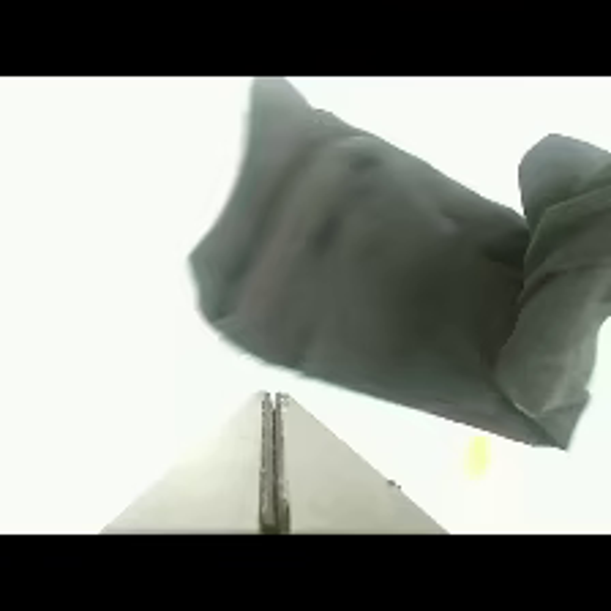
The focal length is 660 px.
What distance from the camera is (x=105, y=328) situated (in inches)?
14.43

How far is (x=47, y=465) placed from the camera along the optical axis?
13.83 inches

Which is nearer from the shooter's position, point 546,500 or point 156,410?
point 156,410

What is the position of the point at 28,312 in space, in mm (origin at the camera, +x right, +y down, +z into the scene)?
(-136, -2, 347)

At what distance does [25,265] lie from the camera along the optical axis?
347 millimetres

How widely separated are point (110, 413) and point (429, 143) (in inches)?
11.50

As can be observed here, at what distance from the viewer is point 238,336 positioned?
1.326 ft

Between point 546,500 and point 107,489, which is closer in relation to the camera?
point 107,489

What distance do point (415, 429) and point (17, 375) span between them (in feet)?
0.893

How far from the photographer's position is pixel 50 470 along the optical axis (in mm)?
352

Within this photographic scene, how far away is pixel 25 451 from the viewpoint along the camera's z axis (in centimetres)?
34.6

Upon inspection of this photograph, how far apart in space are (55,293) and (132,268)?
44 millimetres

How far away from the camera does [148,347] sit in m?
0.378

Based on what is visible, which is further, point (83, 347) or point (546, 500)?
point (546, 500)

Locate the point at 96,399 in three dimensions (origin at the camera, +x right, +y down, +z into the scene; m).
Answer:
(-0.104, 0.046, 0.364)

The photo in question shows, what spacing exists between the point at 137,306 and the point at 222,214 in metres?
0.077

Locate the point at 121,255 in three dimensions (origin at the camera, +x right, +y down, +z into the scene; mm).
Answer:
(-92, -35, 371)

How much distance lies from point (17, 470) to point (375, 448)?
0.759 ft

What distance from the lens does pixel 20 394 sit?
34.5cm

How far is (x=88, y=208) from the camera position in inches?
14.26

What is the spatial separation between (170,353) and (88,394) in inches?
2.03
